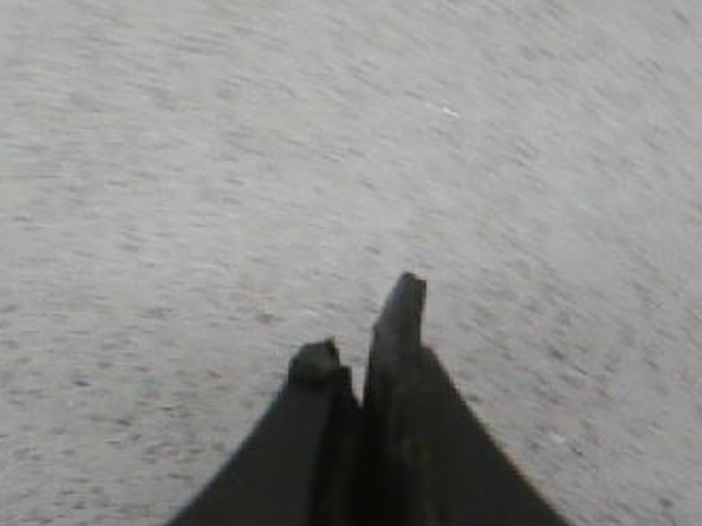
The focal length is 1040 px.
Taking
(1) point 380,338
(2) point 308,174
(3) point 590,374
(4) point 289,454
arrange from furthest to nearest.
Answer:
(2) point 308,174, (3) point 590,374, (1) point 380,338, (4) point 289,454

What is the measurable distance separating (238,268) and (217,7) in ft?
0.316

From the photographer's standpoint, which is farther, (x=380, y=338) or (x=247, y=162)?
(x=247, y=162)

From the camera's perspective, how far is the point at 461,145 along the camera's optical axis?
341 millimetres

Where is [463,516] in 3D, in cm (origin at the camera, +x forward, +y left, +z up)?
(8.0, -0.8, -1.9)

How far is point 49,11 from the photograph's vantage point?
35.9 centimetres

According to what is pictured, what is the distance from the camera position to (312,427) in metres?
0.097

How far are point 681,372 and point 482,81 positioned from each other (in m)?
0.114

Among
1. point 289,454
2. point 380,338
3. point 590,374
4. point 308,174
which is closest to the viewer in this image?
point 289,454

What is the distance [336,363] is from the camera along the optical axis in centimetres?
11.2

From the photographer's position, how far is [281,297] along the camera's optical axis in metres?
0.325

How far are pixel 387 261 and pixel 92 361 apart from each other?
3.73 inches

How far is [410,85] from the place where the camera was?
0.348 m

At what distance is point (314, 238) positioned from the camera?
0.331 meters

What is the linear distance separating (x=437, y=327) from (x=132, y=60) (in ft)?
0.454

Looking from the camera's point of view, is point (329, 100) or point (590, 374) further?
point (329, 100)

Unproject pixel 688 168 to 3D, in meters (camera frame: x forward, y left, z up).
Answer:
(0.337, -0.110, 0.031)

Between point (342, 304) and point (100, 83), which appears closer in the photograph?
point (342, 304)

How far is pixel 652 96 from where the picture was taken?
34.5 cm

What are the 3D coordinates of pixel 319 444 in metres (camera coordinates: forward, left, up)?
(0.093, 0.003, -0.016)

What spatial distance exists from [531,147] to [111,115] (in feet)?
0.459

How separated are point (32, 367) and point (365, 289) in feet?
0.338

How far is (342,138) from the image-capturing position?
0.342m
